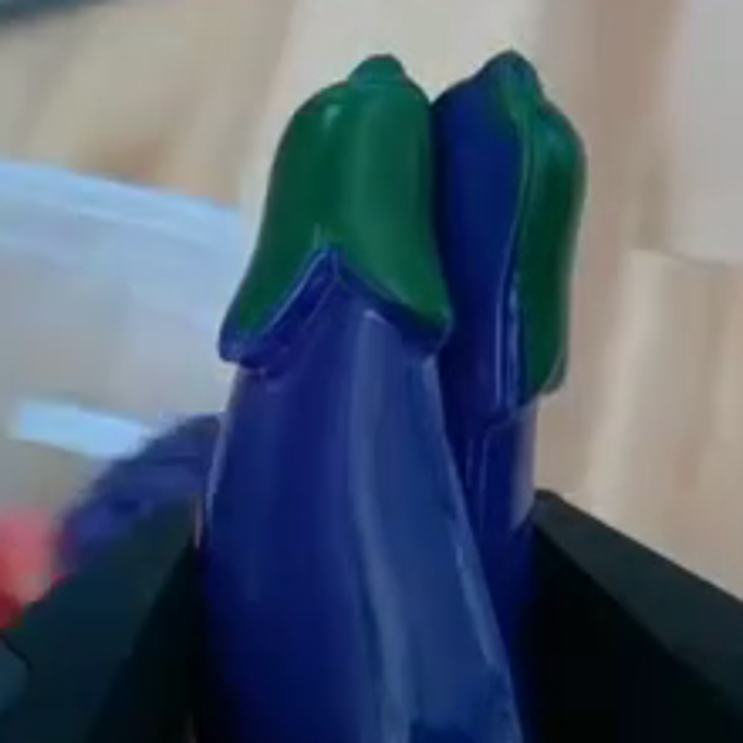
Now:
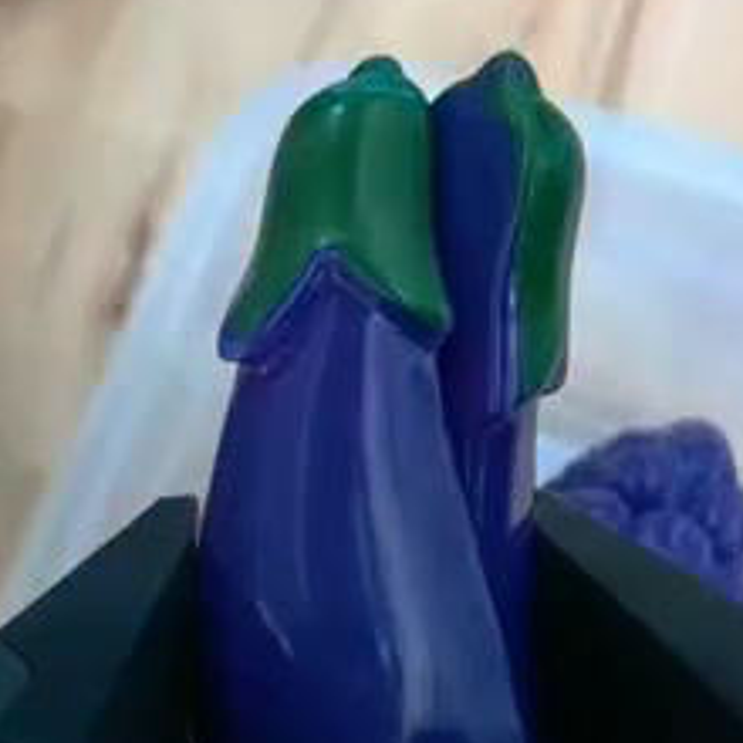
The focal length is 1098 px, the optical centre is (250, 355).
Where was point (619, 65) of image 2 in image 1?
[244, 138]
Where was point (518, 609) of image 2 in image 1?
on the gripper
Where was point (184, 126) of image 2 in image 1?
out of view
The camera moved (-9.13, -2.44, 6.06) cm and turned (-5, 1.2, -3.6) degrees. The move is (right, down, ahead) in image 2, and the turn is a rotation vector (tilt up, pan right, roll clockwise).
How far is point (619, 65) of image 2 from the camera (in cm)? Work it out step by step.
Same point in image 1: (244, 138)
Lens distortion: small
Corrected for the turn = (244, 138) rotated by (5, -1.2, 3.6) degrees = (238, 36)
Shift in x = 238 − 619 = -381 px
Pixels from centre = 238 − 250 = -12 px
Depth = (focal length × move right − pixels from centre × move ahead) ÷ shift = (1098 × (-9.13) − (-12) × 6.06) ÷ (-381) = (-10024.74 − (-72.72)) ÷ (-381) = -9952.02 ÷ (-381) = 26.1 cm
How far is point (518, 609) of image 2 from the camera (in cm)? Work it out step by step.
Same point in image 1: it moves with the camera, so can't triangulate
Estimated depth ≈ 8.7 cm
